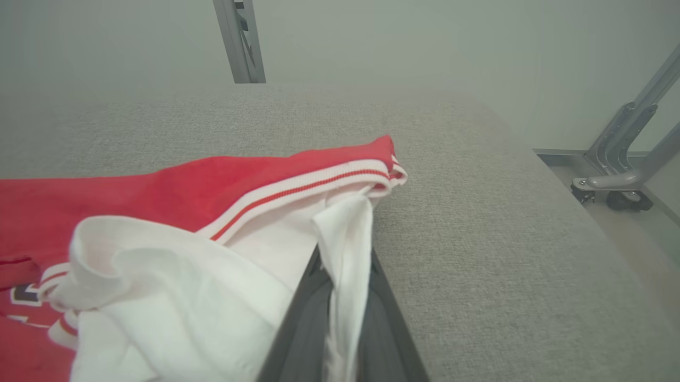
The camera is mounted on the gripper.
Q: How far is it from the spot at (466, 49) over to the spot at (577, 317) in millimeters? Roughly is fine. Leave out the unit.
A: 589
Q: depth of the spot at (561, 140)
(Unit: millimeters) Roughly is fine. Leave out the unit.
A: 700
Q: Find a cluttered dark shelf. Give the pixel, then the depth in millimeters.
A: not in frame
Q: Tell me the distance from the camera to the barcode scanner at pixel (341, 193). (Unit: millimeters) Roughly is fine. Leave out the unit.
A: barcode scanner not found
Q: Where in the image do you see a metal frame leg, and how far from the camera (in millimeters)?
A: (616, 158), 687 millimeters
